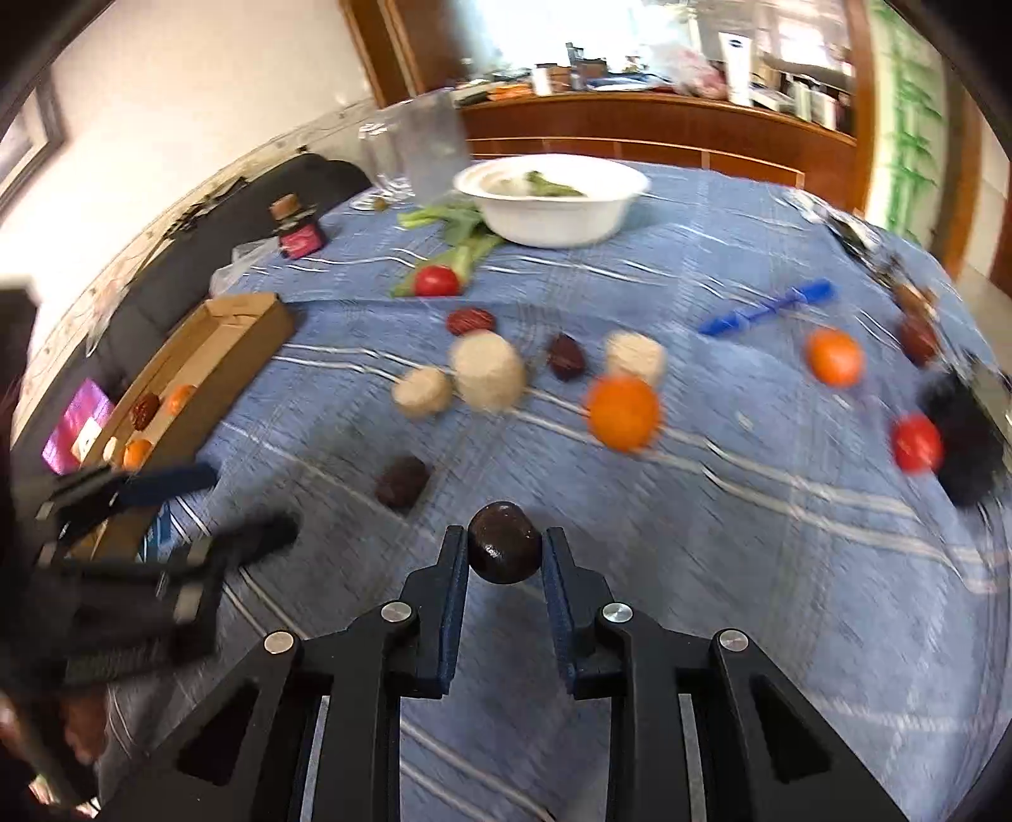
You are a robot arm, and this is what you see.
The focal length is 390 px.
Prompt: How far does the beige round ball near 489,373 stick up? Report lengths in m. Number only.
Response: 0.029

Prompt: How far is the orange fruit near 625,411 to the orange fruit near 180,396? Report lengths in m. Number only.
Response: 0.335

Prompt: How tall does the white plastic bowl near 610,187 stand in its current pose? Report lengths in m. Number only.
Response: 0.055

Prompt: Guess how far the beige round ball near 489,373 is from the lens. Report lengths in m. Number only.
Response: 0.169

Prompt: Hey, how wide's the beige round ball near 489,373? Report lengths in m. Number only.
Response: 0.032

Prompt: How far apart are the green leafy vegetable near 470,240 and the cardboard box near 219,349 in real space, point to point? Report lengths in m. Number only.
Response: 0.287

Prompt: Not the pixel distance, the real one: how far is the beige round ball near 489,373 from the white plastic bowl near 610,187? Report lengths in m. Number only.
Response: 0.225

